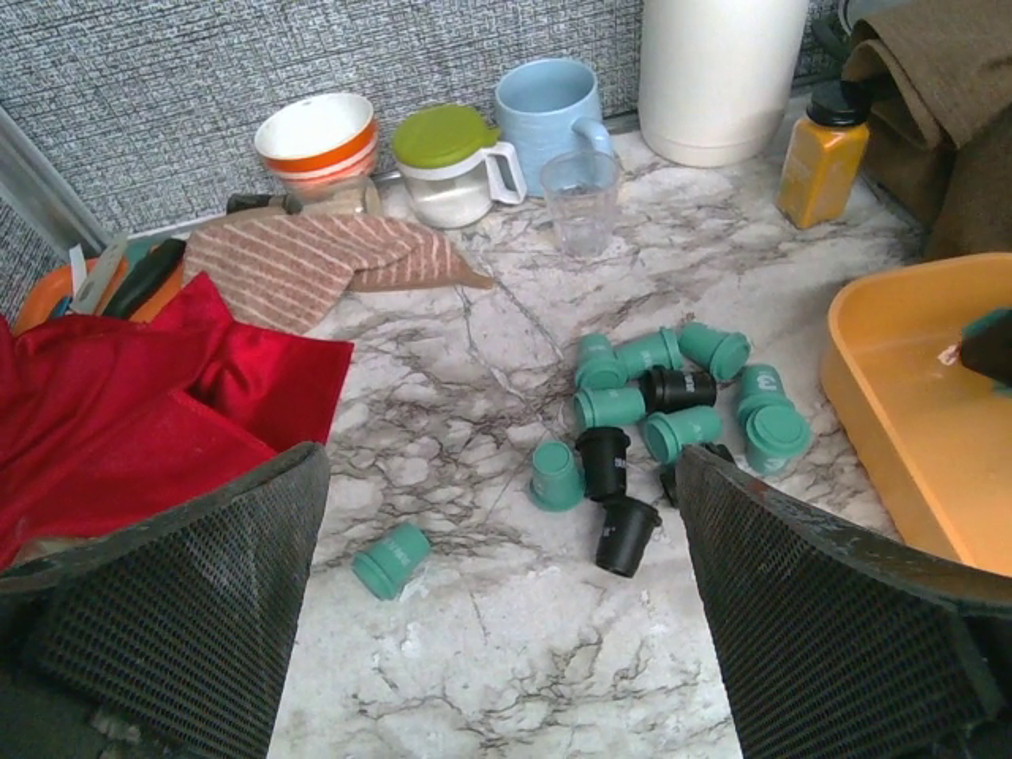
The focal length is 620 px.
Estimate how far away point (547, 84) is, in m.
0.561
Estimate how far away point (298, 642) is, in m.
0.376
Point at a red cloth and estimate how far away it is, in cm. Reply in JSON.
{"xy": [128, 418], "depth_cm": 44.4}
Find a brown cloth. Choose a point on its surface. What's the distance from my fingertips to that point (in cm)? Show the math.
Where the fingertips would meet: at (479, 456), depth: about 15.0 cm
Brown cloth: at (279, 268), depth: about 51.9 cm
Ahead = object depth - fingertip depth = 51.9 - 15.0 = 36.9 cm
Right of the fingertips: about -18.4 cm
Down from the fingertips: about -11.4 cm
Total distance = sqrt(ahead^2 + right^2 + down^2) = sqrt(36.9^2 + (-18.4)^2 + (-11.4)^2) = 42.8 cm
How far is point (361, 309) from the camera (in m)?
0.534
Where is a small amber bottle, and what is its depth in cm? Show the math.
Pixel: (830, 135)
Edges: (790, 143), (859, 166)
Apparent span = sqrt((859 - 790)^2 + (166 - 143)^2) = 73 px
Actual span: about 5.4 cm
Distance from the camera = focal length * actual span / apparent span = 620 * 5.4 / 73 = 45.9 cm
